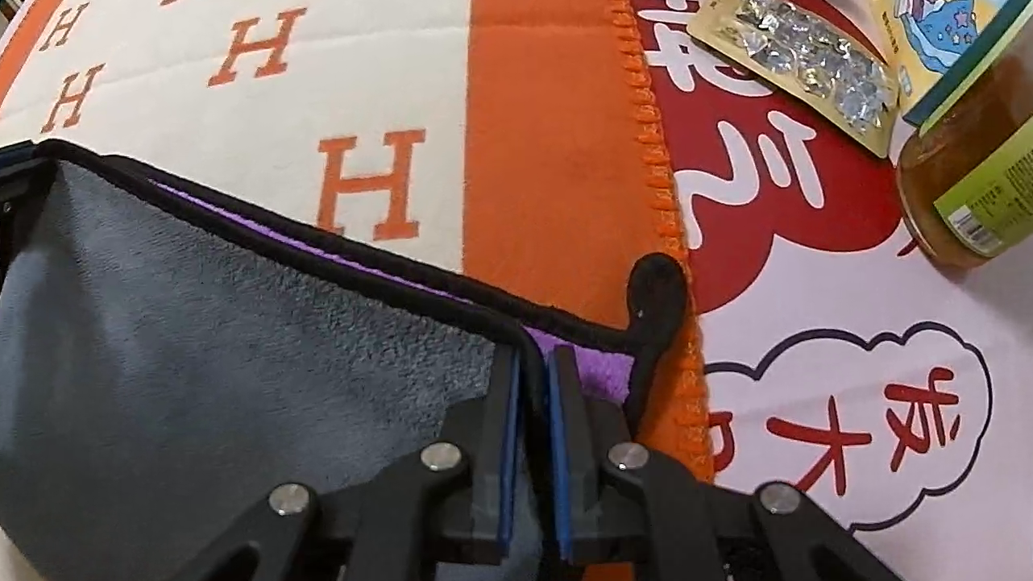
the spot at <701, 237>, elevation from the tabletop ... 0 mm
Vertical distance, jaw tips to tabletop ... 25 mm
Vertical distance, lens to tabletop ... 158 mm
